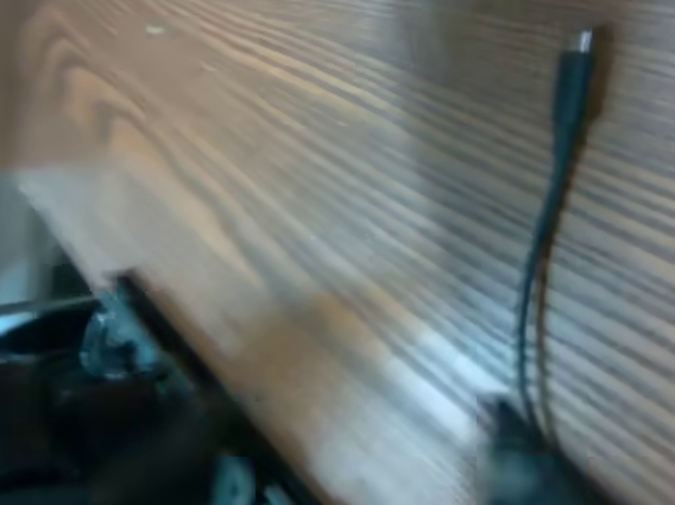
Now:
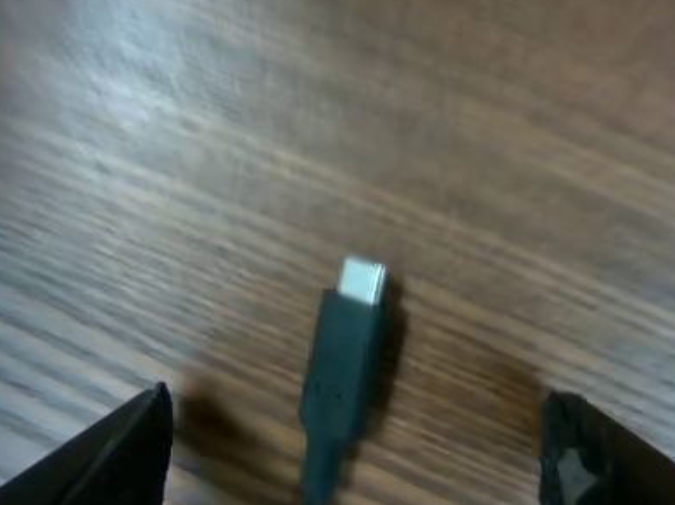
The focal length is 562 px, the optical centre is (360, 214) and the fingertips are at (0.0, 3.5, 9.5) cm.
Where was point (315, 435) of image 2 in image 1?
[554, 124]
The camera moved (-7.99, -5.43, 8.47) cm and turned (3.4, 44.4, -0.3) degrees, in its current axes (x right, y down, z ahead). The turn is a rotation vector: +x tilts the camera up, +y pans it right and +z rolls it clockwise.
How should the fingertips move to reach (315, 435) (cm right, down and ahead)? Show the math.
Same point in image 1: (554, 124)
Lens distortion: small
With the camera's turn undone = (554, 124) rotated by (-3.4, -44.4, 0.3) degrees = (94, 156)
Disparity in y = 156 - 435 = -279 px
Pixels from centre = 156 - 214 = -58 px
Depth = (focal length × move down - pixels from centre × move ahead) / disparity = (562 × (-5.43) - (-58) × 8.47) / (-279) = (-3051.66 - (-491.26)) / (-279) = -2560.4 / (-279) = 9.2 cm
Right of the camera = (x - centre x) × depth / focal length = (315 - 360) × 9.2 / 562 = -0.7 cm
Down from the camera = (y - centre y) × depth / focal length = (435 - 214) × 9.2 / 562 = 3.6 cm
From the fingertips = (right, down, depth) - fingertips = (-0.7, 3.6, 9.2) - (0.0, 3.5, 9.5) = (-0.7, 0.1, -0.3) cm
Between the fingers? yes
